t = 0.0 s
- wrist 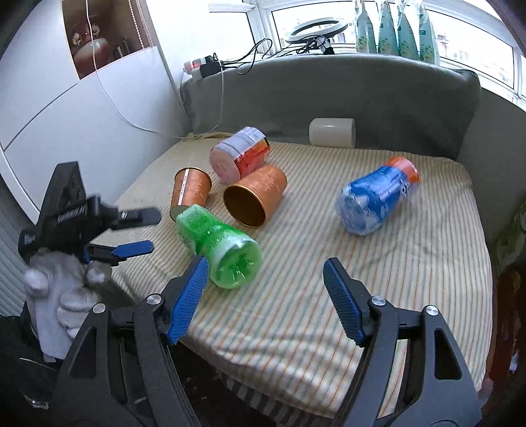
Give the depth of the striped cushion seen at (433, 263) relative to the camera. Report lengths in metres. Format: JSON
{"result_m": 0.176}
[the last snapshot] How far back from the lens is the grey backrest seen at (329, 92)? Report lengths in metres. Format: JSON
{"result_m": 0.371}
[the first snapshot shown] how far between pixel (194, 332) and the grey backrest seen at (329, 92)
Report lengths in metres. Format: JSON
{"result_m": 0.486}
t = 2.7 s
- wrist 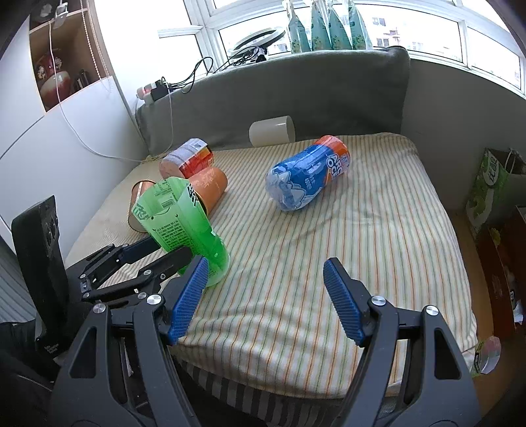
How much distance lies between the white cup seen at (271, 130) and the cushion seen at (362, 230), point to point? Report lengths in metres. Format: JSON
{"result_m": 0.306}
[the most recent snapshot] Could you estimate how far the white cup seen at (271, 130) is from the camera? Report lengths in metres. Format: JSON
{"result_m": 0.430}
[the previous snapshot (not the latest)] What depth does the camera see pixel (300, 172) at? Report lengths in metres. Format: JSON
{"result_m": 0.362}
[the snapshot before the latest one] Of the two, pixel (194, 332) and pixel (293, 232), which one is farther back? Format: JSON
{"result": "pixel (293, 232)"}
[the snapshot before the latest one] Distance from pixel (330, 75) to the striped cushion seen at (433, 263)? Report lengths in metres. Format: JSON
{"result_m": 0.390}
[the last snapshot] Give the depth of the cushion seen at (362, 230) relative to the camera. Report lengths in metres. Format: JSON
{"result_m": 0.218}
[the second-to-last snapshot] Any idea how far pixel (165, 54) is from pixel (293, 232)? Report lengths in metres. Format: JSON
{"result_m": 0.733}
